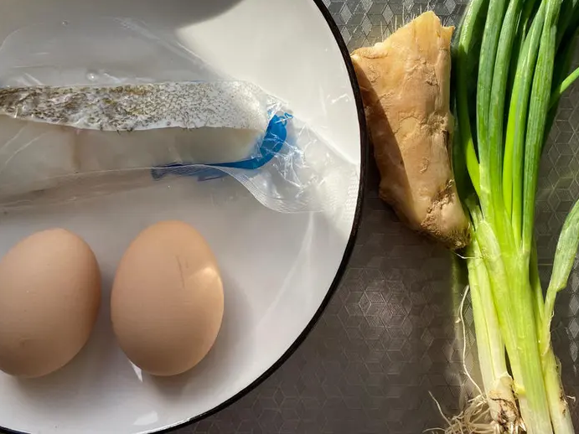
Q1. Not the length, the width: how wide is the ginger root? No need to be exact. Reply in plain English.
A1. I'd estimate 0.03 m.

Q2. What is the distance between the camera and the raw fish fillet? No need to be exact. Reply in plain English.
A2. Close to 0.27 m.

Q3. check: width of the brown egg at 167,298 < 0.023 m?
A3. No.

